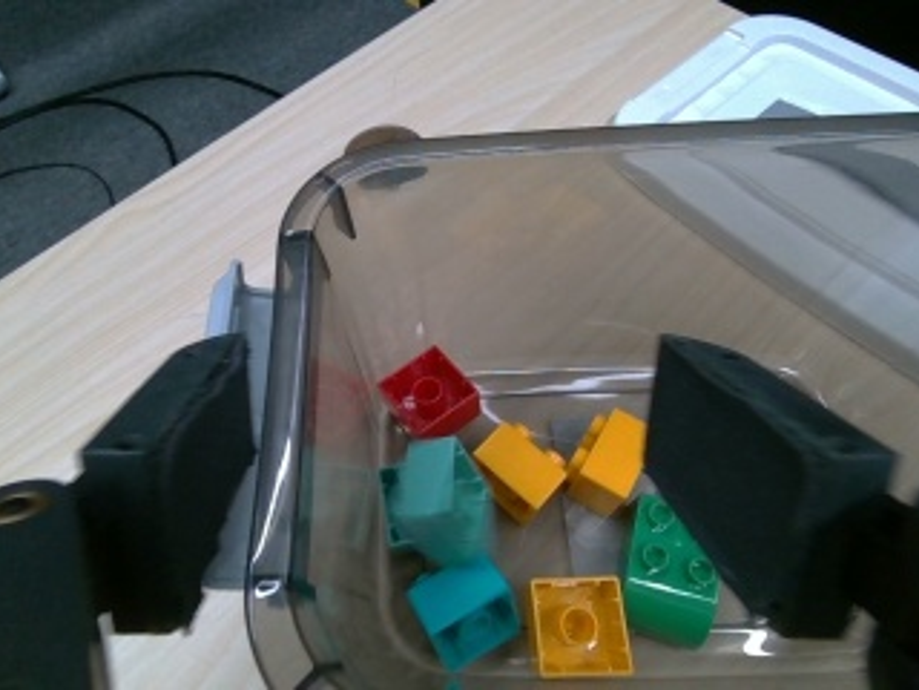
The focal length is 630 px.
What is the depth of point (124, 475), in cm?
6.8
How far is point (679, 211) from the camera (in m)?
0.212
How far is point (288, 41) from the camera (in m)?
1.398
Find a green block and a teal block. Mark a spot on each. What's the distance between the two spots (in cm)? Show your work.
Green block: pixel (667, 579), depth ≈ 22.3 cm
Teal block: pixel (460, 596), depth ≈ 21.6 cm
Gap across the image ≈ 7.5 cm
Depth gap = 22.3 - 21.6 = 0.7 cm
Distance = √(gap across the image² + depth gap²) = √(7.5² + 0.7²) = 7.5 cm
